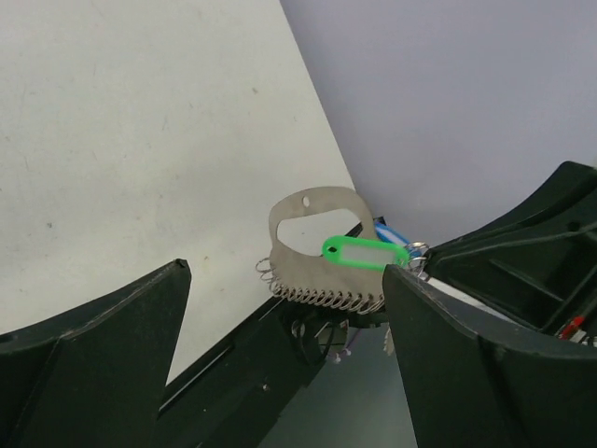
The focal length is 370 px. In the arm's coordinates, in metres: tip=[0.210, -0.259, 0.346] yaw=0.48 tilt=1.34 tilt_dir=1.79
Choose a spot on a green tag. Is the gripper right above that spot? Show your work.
Green tag: pixel (347, 251)
Spot straight below the gripper: (51, 316)
Offset right in the image ≈ 0.061 m
Offset up in the image ≈ 0.024 m
Image right, in the arm's axes = (cos(yaw), sin(yaw)) = (cos(0.48), sin(0.48)) = (0.887, 0.462)
Image up, in the arm's axes = (-sin(yaw), cos(yaw)) = (-0.462, 0.887)
Move = offset right × image right + offset up × image up = 0.061 × (0.887, 0.462) + 0.024 × (-0.462, 0.887) = (0.043, 0.049) m
Target = tip + move = (0.210, -0.259) + (0.043, 0.049) = (0.253, -0.210) m
Length of the move = √(0.043² + 0.049²) = 0.065 m
Lined up (within 0.02 m)? 0.065 ≥ 0.02, so no
